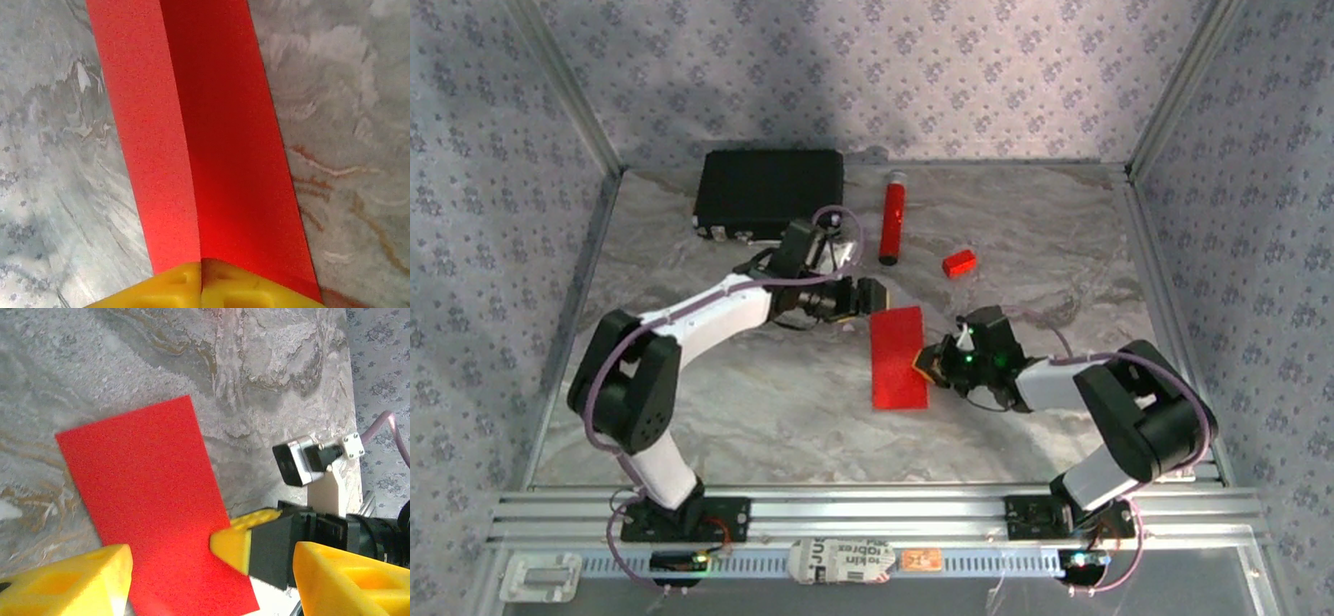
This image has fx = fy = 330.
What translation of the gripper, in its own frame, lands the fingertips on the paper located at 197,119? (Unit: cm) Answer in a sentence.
To land the fingertips on the paper located at 197,119, translate the gripper 0.1 centimeters to the left, 4.3 centimeters up and 1.3 centimeters forward.
